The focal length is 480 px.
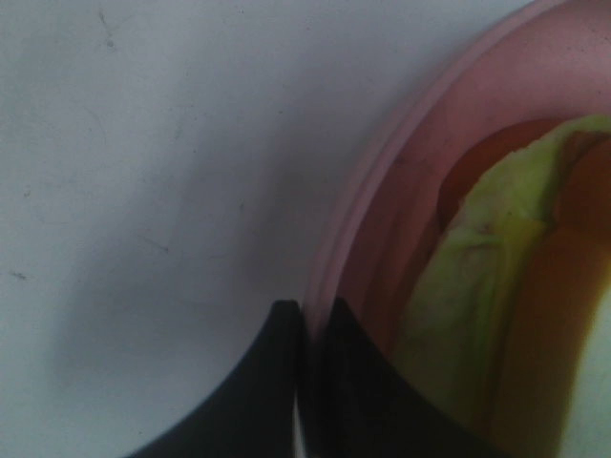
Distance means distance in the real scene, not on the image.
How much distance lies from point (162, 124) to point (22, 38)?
49 millimetres

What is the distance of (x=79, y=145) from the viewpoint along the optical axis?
15.8 cm

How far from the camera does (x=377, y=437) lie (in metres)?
0.063

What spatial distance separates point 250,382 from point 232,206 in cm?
10.3

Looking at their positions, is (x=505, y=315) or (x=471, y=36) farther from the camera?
(x=471, y=36)

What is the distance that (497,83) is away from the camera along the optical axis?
0.133m

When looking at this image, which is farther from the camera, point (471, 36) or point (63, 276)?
point (471, 36)

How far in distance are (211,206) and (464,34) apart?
0.130 m

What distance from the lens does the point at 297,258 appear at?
0.185 meters

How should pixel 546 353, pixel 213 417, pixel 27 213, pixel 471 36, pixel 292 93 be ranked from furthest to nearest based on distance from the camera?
pixel 471 36
pixel 292 93
pixel 27 213
pixel 546 353
pixel 213 417

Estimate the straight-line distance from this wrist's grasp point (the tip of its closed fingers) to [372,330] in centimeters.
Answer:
2.0

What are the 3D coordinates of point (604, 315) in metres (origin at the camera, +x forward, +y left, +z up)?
(0.109, -0.068, -0.024)

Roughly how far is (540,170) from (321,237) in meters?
0.086

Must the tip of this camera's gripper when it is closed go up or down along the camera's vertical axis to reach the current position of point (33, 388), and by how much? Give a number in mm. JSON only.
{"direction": "down", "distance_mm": 27}

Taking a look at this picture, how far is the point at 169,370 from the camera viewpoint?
0.563 feet

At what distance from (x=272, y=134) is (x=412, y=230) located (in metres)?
0.073

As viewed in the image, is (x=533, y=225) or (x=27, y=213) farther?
(x=27, y=213)

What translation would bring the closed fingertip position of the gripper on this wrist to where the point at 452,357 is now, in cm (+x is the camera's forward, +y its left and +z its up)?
(0.1, -3.7, -0.6)

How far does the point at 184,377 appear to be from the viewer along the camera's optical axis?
0.174 m

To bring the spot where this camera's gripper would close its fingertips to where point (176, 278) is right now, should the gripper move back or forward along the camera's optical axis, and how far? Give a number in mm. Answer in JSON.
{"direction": "forward", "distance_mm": 50}

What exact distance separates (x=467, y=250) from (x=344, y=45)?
10.1 centimetres

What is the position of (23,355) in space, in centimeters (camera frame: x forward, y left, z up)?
(15.6, 9.1, -4.7)

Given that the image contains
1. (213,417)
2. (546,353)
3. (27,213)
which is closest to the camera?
(213,417)

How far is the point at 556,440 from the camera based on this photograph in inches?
4.24

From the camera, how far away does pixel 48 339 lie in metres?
0.158

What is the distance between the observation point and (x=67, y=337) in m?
0.160

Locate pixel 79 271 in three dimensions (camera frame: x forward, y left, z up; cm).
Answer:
(16.0, 7.5, -2.0)
